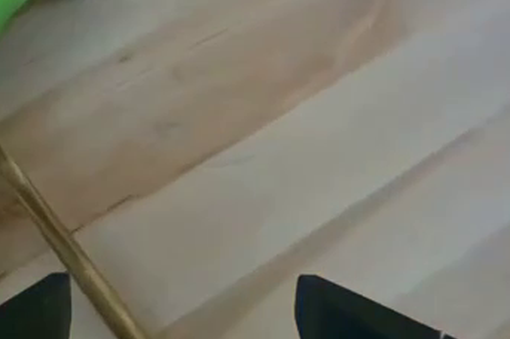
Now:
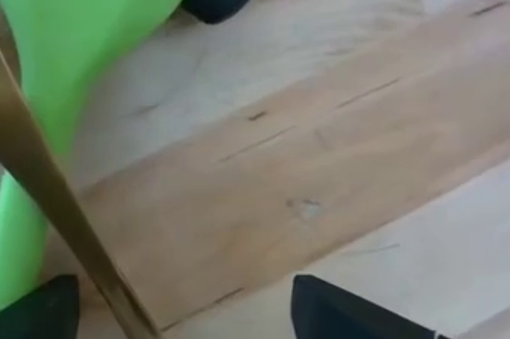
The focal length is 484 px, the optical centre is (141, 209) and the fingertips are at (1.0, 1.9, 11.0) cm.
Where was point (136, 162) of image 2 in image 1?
[35, 99]
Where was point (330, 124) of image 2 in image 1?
[183, 62]
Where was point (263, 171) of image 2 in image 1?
[135, 102]
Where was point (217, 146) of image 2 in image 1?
[96, 84]
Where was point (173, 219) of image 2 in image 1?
[68, 143]
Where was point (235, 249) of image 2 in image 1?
[121, 164]
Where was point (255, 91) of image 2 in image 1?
[119, 40]
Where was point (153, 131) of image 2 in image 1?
[45, 75]
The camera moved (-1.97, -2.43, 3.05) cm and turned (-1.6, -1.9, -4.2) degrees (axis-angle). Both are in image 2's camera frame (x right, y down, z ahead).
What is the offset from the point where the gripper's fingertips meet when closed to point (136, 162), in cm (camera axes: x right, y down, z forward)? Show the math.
Match in image 1: (35, 99)
Lens distortion: small
With the camera's turn undone = (35, 99) rotated by (1.6, 1.9, 4.2) degrees = (60, 79)
Parallax in y = 79 - 162 = -83 px
Pixels from centre = 79 - 209 = -130 px
Depth = (focal length * move down - pixels from centre * move ahead) / parallax = (484 * (-2.43) - (-130) * 3.05) / (-83) = (-1176.12 - (-396.5)) / (-83) = -779.62 / (-83) = 9.4 cm
Right of the camera = (x - centre x) * depth / focal length = (136 - 141) * 9.4 / 484 = -0.1 cm
Down from the camera = (y - centre y) * depth / focal length = (162 - 209) * 9.4 / 484 = -0.9 cm
Offset = (right, down, depth) - fingertips = (-0.1, -0.9, 9.4) - (1.0, 1.9, 11.0) = (-1.1, -2.8, -1.6) cm
Between the fingers? no
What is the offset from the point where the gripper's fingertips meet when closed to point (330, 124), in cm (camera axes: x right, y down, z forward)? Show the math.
Match in image 1: (183, 62)
Lens distortion: small
With the camera's turn undone = (183, 62) rotated by (1.6, 1.9, 4.2) degrees = (211, 51)
Parallax in x = 211 - 330 = -119 px
Pixels from centre = 211 - 141 = 70 px
Depth = (focal length * move right - pixels from centre * move ahead) / parallax = (484 * (-1.97) - 70 * 3.05) / (-119) = (-953.48 - 213.5) / (-119) = -1166.98 / (-119) = 9.8 cm
Right of the camera = (x - centre x) * depth / focal length = (330 - 141) * 9.8 / 484 = 3.8 cm
Down from the camera = (y - centre y) * depth / focal length = (124 - 209) * 9.8 / 484 = -1.7 cm
Offset = (right, down, depth) - fingertips = (3.8, -1.7, 9.8) - (1.0, 1.9, 11.0) = (2.8, -3.6, -1.2) cm
Between the fingers? no
